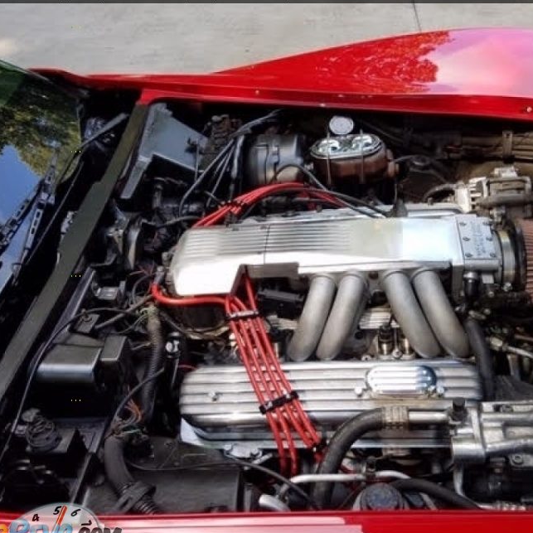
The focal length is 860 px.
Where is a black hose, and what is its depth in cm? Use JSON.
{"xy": [152, 363], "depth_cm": 149.0}
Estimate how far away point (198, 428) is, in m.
1.498
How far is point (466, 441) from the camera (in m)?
1.327
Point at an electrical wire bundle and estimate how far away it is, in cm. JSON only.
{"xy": [258, 336], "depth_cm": 151.4}
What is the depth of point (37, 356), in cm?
140.2
